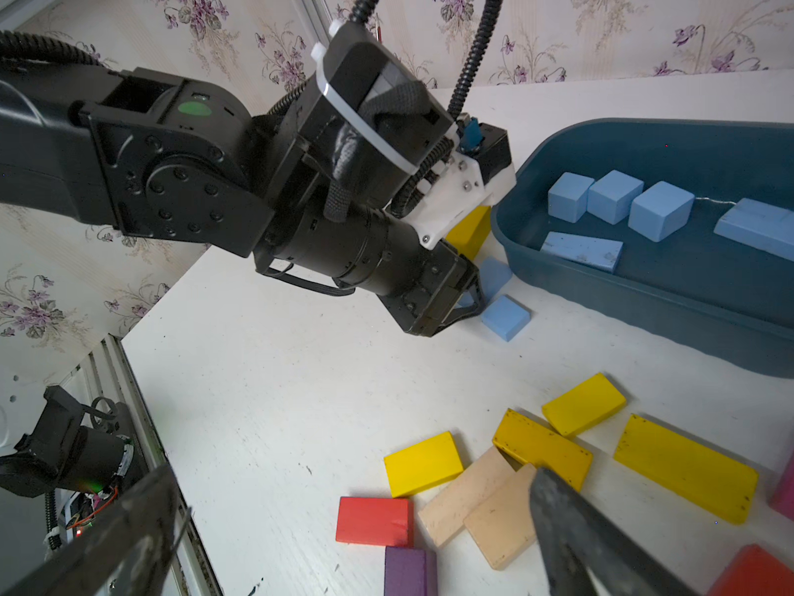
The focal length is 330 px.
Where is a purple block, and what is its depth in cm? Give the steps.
Location: (410, 574)
Edge pixels: (385, 571), (436, 571)
Size in pixels = 436 − 385 = 51 px
Physical size ≈ 3.5 cm
Distance from the camera = focal length × physical size ÷ size in pixels = 330 × 3.5 ÷ 51 = 22.6 cm
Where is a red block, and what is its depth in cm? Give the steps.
Location: (370, 520)
Edge pixels: (337, 518), (412, 523)
Size in pixels = √((412 − 337)² + (523 − 518)²) = 75 px
Physical size ≈ 6.1 cm
Distance from the camera = focal length × physical size ÷ size in pixels = 330 × 6.1 ÷ 75 = 26.8 cm
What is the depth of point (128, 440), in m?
0.434
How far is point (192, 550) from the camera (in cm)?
33.4
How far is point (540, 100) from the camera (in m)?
0.486
